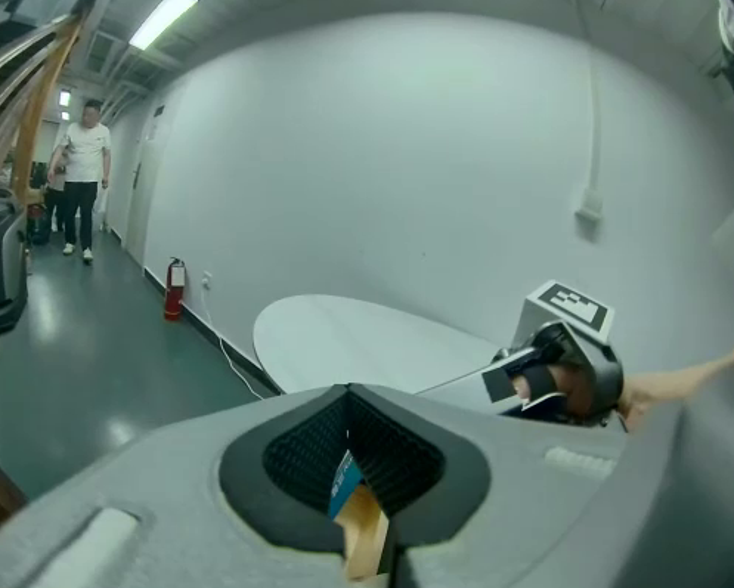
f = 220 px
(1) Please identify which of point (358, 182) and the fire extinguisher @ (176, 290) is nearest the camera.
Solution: Point (358, 182).
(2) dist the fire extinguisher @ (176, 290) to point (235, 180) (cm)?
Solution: 92.5 centimetres.
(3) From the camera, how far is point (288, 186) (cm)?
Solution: 97.0 centimetres.
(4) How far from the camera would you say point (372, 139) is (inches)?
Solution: 31.8 inches.
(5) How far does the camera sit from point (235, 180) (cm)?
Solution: 109.1 centimetres.
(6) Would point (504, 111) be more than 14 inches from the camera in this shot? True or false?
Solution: True.
